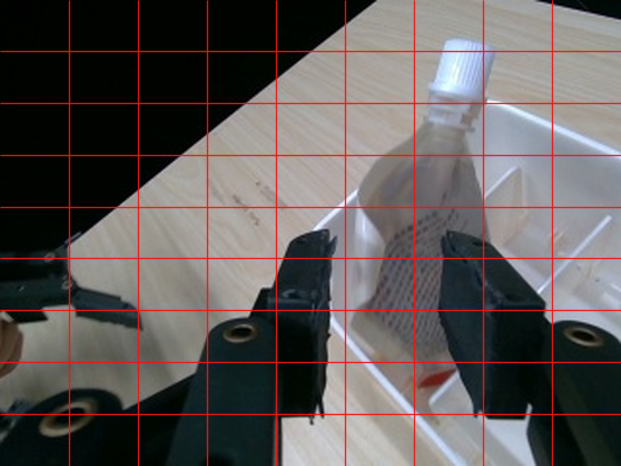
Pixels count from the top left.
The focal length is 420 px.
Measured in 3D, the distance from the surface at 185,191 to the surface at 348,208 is 26.1 centimetres.
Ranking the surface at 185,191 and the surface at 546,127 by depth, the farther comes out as the surface at 185,191.
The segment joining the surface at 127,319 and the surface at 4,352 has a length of 8.8 centimetres.
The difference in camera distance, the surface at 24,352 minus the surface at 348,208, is 17.8 centimetres.
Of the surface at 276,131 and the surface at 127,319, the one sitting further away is the surface at 276,131.
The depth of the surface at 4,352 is 28.4 centimetres.
